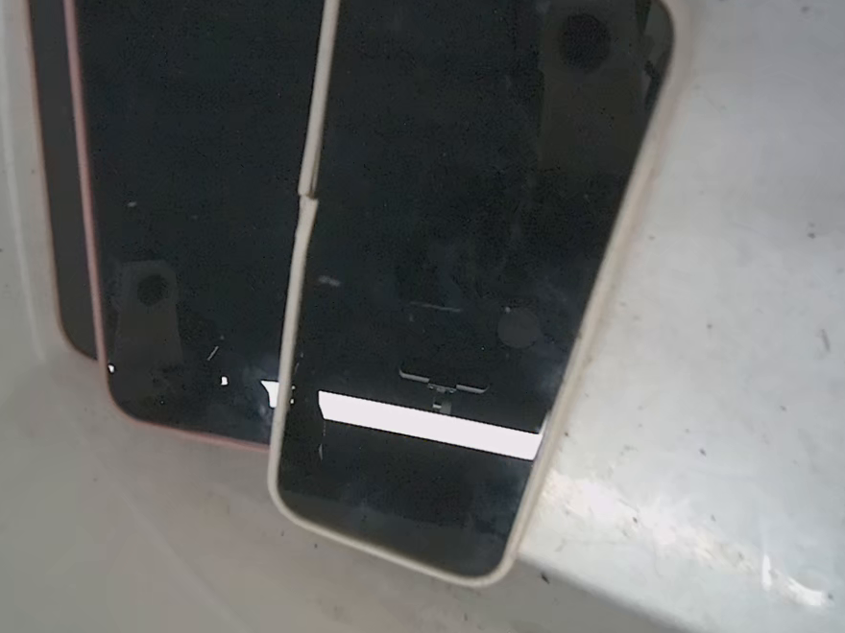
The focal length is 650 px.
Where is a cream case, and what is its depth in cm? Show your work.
Location: (470, 242)
Opposite edges: (302, 219), (601, 290)
Apparent span = √((601 − 302)² + (290 − 219)²) = 307 px
Actual span ≈ 7.8 cm
Distance = focal length × actual span / apparent span = 650 × 7.8 / 307 = 16.5 cm
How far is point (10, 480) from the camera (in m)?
0.21
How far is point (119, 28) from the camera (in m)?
0.18
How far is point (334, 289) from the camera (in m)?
0.18
